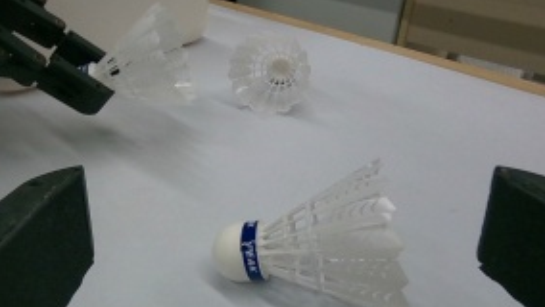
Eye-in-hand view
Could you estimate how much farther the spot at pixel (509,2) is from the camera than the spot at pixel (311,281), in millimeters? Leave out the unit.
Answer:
1115
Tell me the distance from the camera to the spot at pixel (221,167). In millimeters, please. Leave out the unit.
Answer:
262
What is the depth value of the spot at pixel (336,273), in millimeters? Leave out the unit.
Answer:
158
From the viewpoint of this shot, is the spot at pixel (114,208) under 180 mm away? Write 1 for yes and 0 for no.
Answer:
0
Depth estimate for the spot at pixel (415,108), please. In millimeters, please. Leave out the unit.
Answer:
352
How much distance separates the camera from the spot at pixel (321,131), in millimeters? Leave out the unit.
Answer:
311
